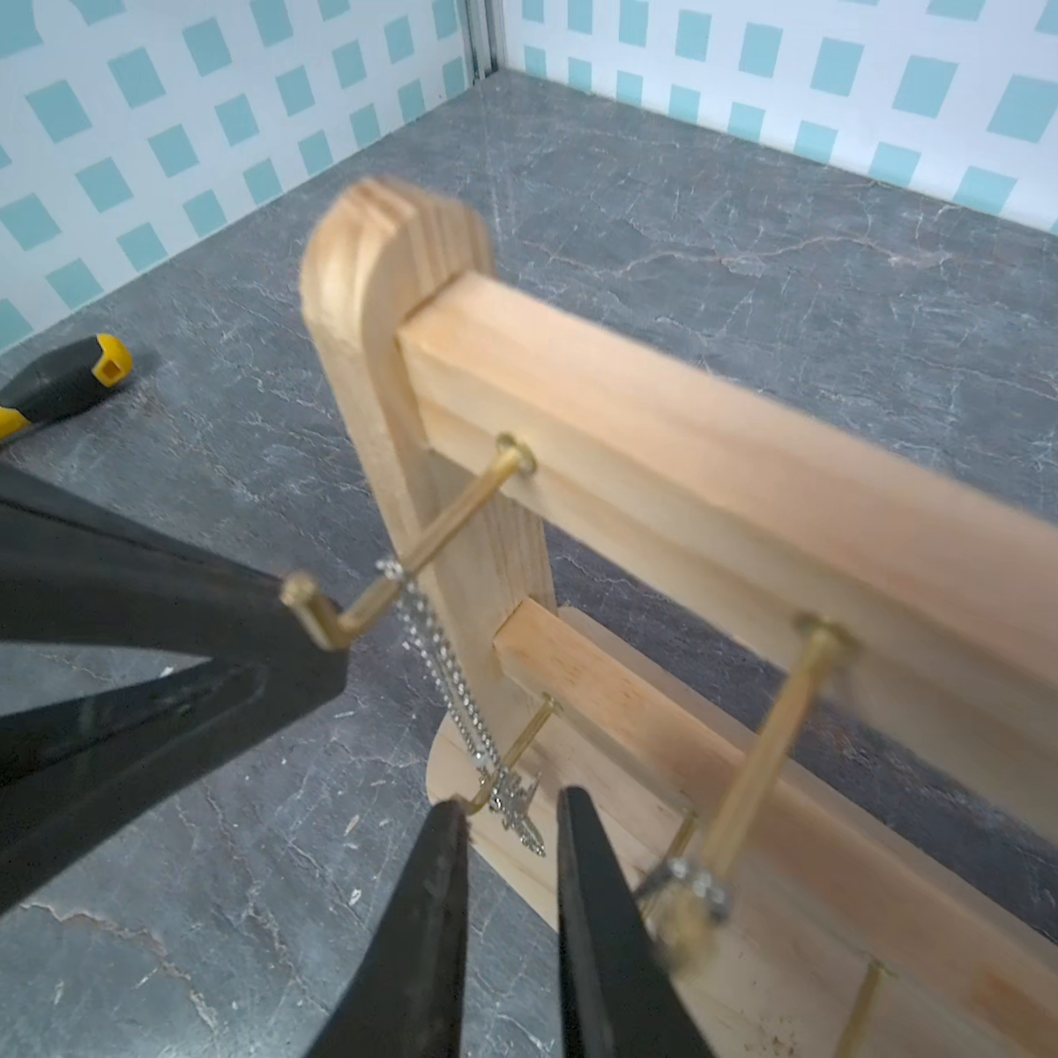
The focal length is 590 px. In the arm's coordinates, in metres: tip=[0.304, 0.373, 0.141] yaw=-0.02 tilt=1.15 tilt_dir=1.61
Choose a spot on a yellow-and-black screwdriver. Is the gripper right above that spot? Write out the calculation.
Yellow-and-black screwdriver: pixel (76, 372)
Going straight down, the gripper lands at: (554, 939)
Offset right in the image ≈ -0.269 m
Offset up in the image ≈ 0.256 m
Image right, in the arm's axes = (cos(yaw), sin(yaw)) = (cos(-0.02), sin(-0.02)) = (1.000, -0.020)
Image up, in the arm's axes = (-sin(yaw), cos(yaw)) = (0.020, 1.000)
Move = offset right × image right + offset up × image up = -0.269 × (1.000, -0.020) + 0.256 × (0.020, 1.000) = (-0.264, 0.261) m
Target = tip + move = (0.304, 0.373) + (-0.264, 0.261) = (0.040, 0.634) m
Length of the move = √((-0.264)² + 0.261²) = 0.371 m
Lined up (within 0.02 m)? 0.371 ≥ 0.02, so no
